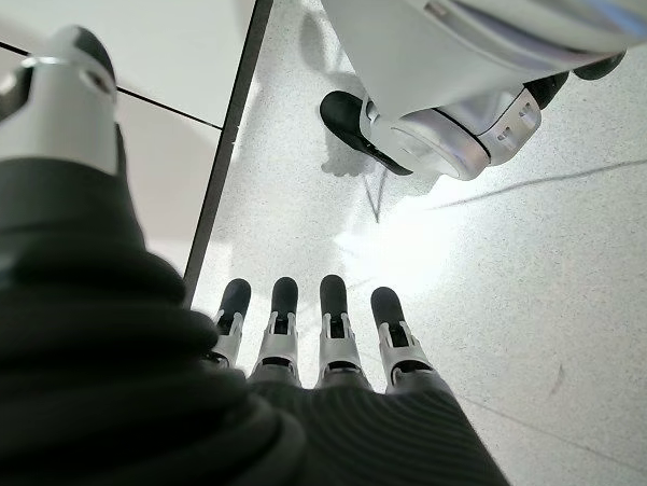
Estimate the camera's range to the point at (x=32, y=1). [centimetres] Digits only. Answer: 21.1
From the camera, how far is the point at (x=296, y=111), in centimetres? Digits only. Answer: 55.7
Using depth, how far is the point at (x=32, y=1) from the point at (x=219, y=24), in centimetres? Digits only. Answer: 22.7
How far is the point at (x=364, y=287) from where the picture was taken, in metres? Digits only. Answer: 0.593
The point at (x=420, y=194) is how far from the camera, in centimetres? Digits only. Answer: 55.8
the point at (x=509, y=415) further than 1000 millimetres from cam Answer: Nope.
